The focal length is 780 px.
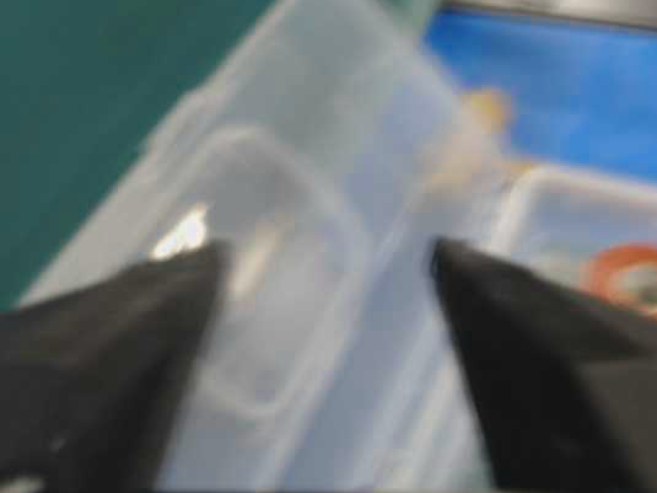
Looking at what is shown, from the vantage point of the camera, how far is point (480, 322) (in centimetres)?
13.2

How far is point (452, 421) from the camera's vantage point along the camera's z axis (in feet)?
1.442

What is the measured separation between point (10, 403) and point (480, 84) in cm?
62.9

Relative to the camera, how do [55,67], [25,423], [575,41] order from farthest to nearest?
[575,41]
[55,67]
[25,423]

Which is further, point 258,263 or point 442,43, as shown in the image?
point 442,43

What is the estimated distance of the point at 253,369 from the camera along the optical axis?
17.37 inches

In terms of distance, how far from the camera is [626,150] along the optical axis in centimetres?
59.5

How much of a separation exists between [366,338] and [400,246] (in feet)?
0.223

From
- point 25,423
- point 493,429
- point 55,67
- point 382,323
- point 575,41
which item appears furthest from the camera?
point 575,41

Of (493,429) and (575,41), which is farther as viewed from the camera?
(575,41)

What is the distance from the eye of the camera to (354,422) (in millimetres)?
449

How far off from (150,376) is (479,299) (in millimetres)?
57

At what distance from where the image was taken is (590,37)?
0.700 m

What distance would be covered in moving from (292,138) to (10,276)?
0.183m

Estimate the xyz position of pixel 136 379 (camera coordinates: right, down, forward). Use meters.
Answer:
(-0.030, 0.021, 0.122)

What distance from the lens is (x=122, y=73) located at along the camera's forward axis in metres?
0.399

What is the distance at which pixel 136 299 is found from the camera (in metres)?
0.120

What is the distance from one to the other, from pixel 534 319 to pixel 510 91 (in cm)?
58.4

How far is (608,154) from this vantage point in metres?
0.596

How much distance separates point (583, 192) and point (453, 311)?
0.381 m

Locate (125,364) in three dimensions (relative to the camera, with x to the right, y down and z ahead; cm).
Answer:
(-2.9, 1.7, 11.2)

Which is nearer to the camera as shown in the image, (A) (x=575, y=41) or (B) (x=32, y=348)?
(B) (x=32, y=348)

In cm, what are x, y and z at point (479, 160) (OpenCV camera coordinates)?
(10.5, -6.0, 54.3)
